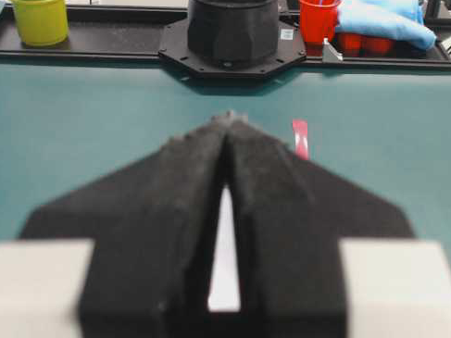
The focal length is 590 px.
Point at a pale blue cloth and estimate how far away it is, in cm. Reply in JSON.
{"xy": [382, 13], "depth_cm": 84.9}
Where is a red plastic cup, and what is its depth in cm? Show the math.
Pixel: (319, 18)
Opposite edges: (299, 18), (336, 18)
Size in the image = 336 - 299 = 37 px
Actual size: about 5.4 cm
Depth = focal length * actual size / size in the image = 590 * 5.4 / 37 = 86.1 cm
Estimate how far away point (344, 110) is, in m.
0.721
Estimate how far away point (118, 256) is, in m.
0.062
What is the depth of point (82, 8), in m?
0.919
